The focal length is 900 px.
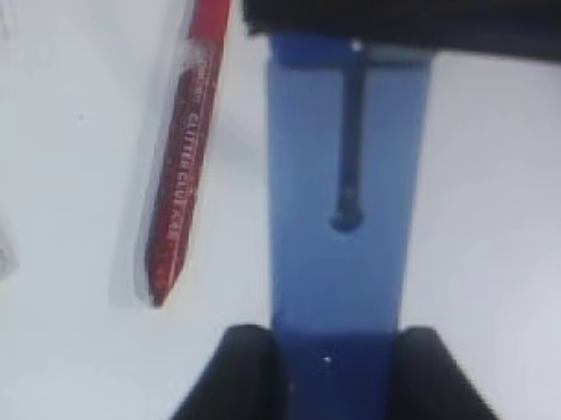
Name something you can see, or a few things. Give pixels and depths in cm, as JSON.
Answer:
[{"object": "blue-sheathed scissors", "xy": [341, 349], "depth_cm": 10.7}]

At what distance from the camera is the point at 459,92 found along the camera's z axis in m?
0.38

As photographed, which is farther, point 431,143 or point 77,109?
point 431,143

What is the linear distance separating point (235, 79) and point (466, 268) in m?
0.12

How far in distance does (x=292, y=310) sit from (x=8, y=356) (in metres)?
0.22

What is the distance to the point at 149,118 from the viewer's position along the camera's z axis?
32.5cm

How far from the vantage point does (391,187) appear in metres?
0.10

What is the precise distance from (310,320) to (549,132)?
310 millimetres

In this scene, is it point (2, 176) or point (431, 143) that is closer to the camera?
point (2, 176)

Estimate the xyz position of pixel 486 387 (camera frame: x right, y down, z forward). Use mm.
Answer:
(83, 71, 365)

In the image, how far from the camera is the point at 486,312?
1.209 ft

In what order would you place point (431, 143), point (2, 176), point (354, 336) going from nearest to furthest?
point (354, 336) → point (2, 176) → point (431, 143)

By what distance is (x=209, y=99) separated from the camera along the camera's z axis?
0.32m

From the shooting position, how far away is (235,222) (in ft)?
1.09

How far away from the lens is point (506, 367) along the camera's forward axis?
0.37 metres

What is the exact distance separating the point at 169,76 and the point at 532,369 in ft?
0.62

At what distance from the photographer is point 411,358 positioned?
0.350 feet

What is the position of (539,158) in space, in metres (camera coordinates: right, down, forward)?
(0.112, -0.022, 0.386)
